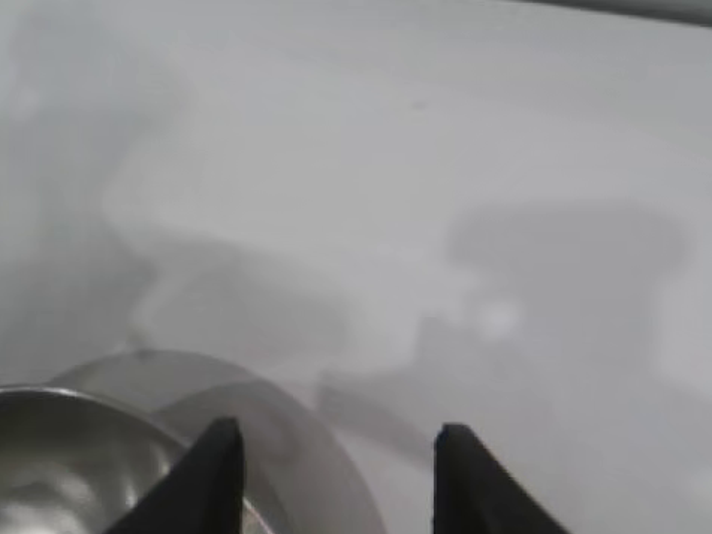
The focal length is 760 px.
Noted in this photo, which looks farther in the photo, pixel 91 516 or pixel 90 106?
pixel 90 106

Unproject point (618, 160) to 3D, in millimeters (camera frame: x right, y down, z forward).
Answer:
(112, -45, 332)

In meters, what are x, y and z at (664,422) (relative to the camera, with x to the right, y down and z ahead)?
(0.114, 0.058, 0.286)

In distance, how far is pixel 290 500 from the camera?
0.312 m

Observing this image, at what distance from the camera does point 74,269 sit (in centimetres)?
36.1

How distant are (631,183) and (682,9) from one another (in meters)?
0.106

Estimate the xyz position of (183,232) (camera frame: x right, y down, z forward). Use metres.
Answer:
(-0.080, -0.016, 0.356)

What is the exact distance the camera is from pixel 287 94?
0.377 metres

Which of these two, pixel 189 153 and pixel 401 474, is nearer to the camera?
pixel 401 474

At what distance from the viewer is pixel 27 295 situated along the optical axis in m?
0.361

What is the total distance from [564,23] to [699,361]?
0.171m

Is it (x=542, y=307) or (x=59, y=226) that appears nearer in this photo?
(x=542, y=307)

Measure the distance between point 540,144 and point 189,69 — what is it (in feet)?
0.590

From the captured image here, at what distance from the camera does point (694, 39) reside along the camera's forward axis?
350mm

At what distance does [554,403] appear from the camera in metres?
0.297

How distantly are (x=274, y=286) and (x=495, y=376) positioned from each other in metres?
0.103

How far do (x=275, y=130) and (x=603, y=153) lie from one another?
150 millimetres

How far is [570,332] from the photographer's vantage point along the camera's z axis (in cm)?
30.5

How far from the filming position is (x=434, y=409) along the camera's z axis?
0.308 m

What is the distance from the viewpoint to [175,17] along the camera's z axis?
1.340ft

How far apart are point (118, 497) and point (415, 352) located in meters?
0.137
